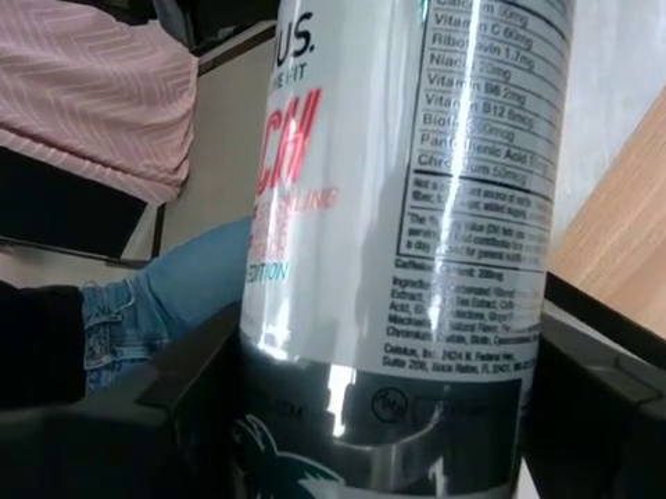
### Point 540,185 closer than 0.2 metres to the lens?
yep

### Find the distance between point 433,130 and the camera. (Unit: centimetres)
7

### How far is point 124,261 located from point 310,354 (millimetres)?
2353

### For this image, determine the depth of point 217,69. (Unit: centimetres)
221

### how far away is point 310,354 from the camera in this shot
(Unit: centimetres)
7

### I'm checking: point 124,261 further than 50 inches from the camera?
yep

